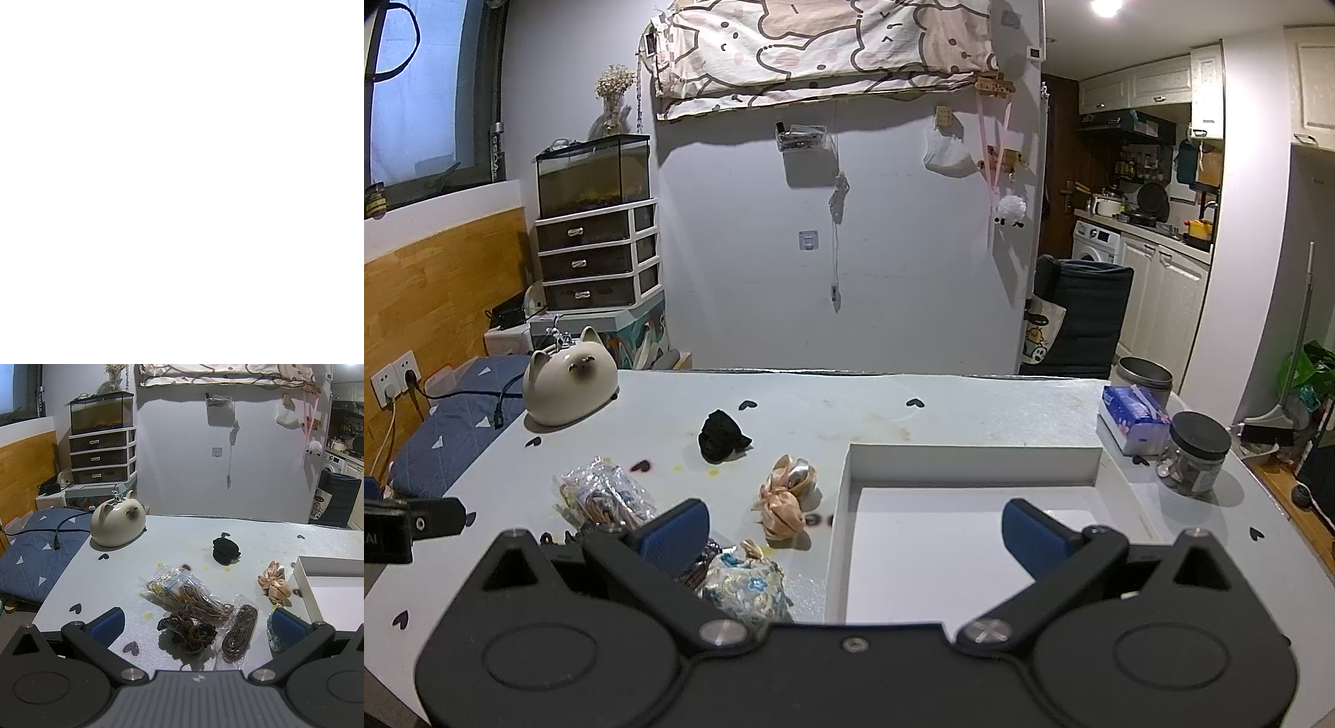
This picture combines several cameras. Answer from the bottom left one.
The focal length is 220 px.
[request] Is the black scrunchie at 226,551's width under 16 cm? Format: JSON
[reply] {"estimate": true}
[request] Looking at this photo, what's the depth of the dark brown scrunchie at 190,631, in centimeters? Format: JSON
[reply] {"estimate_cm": 32}
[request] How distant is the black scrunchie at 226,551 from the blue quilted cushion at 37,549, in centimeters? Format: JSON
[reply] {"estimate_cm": 73}
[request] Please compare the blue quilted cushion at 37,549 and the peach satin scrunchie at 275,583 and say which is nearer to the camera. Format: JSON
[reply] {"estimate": "peach satin scrunchie"}
